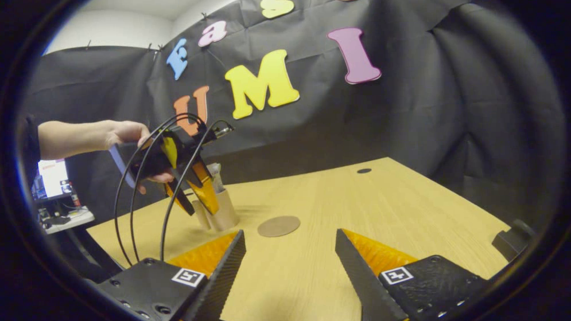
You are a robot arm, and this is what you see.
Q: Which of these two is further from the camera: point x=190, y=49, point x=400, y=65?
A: point x=190, y=49
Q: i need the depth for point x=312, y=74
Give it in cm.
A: 70.8
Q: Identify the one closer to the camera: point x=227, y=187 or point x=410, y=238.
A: point x=410, y=238
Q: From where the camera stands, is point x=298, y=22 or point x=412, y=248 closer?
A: point x=412, y=248
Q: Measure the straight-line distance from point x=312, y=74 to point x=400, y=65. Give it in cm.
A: 39.3
